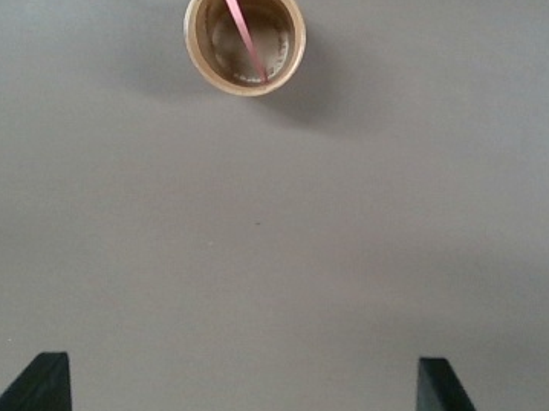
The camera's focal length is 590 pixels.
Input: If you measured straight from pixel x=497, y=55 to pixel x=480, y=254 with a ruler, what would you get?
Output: Just about 7.2 in.
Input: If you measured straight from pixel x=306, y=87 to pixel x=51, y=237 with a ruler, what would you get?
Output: Just about 10.7 in.
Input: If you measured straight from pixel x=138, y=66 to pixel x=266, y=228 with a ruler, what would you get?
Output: Just about 7.3 in.
